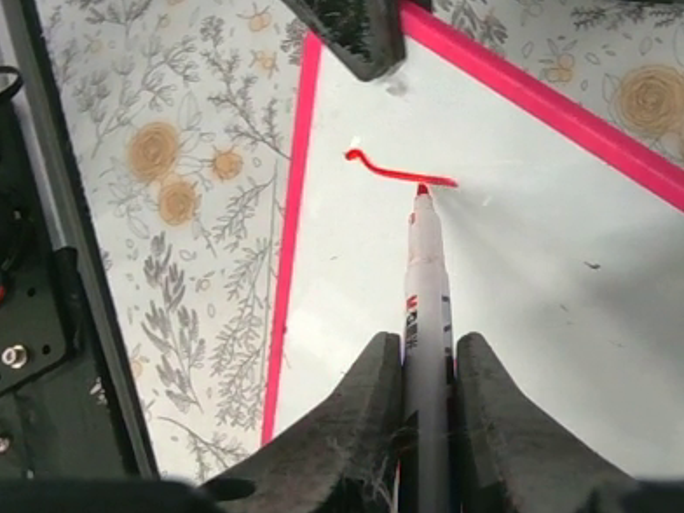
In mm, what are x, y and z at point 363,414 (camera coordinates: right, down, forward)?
(3, 21, 100)

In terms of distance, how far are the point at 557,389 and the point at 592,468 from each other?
120 mm

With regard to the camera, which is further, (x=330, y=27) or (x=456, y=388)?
(x=330, y=27)

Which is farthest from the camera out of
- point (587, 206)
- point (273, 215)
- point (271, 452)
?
point (273, 215)

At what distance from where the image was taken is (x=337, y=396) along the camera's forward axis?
0.109 m

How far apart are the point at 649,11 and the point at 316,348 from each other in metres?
0.257

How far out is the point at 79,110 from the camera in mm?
526

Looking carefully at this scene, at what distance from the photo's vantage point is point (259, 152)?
46.2cm

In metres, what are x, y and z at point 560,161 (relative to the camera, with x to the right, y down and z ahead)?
(0.049, -0.021, 0.165)

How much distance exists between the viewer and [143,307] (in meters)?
0.475

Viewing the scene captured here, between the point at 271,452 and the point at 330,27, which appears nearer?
the point at 271,452

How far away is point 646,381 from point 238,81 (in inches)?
14.25

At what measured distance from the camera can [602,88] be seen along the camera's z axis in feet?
1.260

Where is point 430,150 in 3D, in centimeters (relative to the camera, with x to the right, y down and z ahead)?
(2.3, -2.7, 19.4)

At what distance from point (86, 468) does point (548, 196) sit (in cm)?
38.2

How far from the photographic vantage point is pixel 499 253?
189 mm

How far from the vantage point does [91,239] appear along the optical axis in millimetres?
504

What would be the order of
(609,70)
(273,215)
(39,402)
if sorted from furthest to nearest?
(39,402) > (273,215) > (609,70)

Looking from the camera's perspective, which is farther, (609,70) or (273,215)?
(273,215)

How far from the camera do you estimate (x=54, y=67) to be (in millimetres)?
544

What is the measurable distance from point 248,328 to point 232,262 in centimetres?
4.1

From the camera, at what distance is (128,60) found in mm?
518

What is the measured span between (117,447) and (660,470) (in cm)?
35.3
